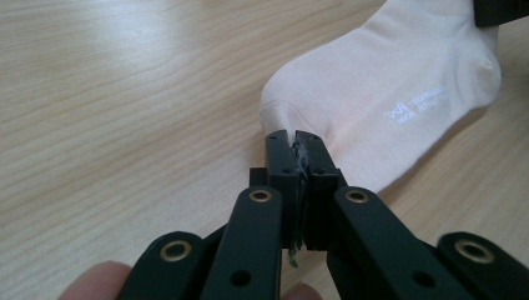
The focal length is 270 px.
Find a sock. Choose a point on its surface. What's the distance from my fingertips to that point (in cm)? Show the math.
Where the fingertips would meet: at (287, 168), depth ≈ 11.4 cm
Sock: at (379, 90), depth ≈ 14.8 cm
Forward = object depth - fingertip depth = 14.8 - 11.4 = 3.4 cm
Right of the fingertips ≈ 5.3 cm
Down from the fingertips ≈ -4.0 cm
Straight-line distance = √(forward² + right² + down²) = √(3.4² + 5.3² + (-4.0)²) = 7.5 cm
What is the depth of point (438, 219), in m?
0.137
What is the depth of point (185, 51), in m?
0.174
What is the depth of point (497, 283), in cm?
4.9
